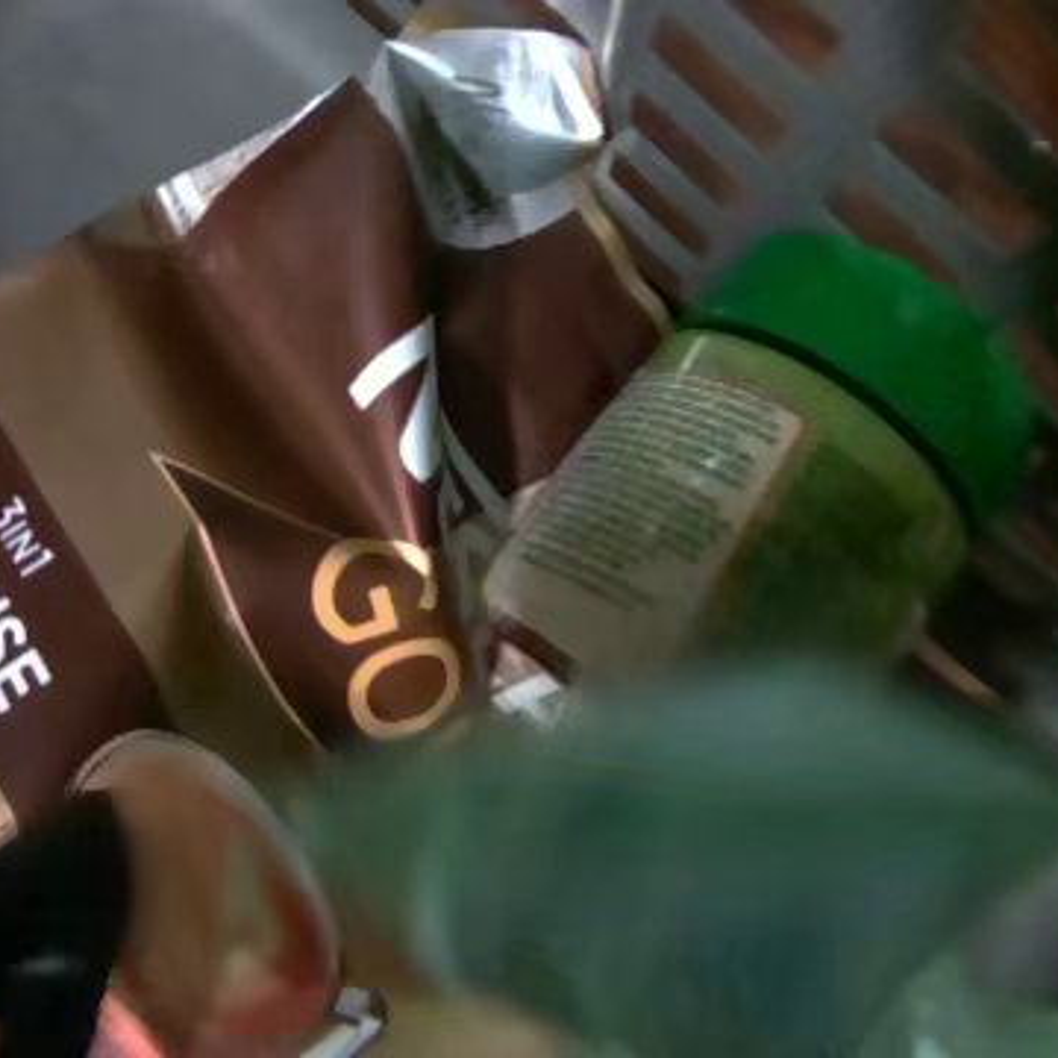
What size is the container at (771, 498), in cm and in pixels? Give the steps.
Physical size ≈ 7.4 cm
Edges: (645, 666), (946, 290)
Apparent size = √((946 − 645)² + (666 − 290)²) = 482 px
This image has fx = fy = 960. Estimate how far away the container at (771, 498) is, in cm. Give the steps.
Depth = focal length × physical size ÷ apparent size = 960 × 7.4 ÷ 482 = 14.7 cm
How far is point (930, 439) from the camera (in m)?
0.148
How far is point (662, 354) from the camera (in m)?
0.164
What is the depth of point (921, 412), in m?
0.147
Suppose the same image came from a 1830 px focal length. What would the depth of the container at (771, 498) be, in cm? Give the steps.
Depth = focal length × physical size ÷ apparent size = 1830 × 7.4 ÷ 482 = 28.1 cm
